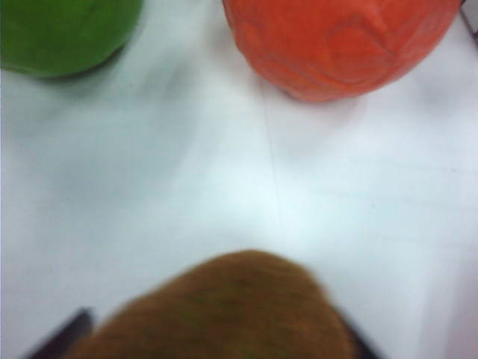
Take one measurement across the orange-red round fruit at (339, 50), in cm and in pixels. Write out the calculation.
Physical span ≈ 6.1 cm
Edge pixels: (240, 50), (431, 50)
Apparent span = 431 - 240 = 191 px
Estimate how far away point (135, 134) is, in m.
0.14
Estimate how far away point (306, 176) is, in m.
0.13
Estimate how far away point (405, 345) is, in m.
0.11
